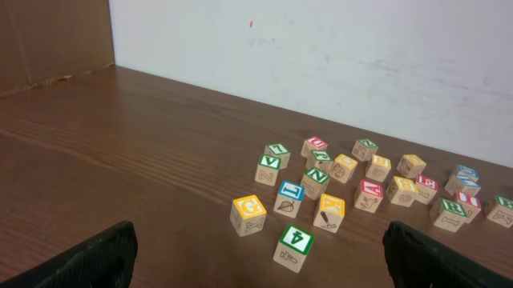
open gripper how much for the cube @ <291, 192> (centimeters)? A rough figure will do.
About 3 cm across.
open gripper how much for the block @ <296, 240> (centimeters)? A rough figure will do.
About 3 cm across.
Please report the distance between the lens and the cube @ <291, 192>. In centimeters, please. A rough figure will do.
Its depth is about 32 cm.
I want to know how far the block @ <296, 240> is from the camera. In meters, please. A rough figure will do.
It's roughly 0.26 m from the lens.
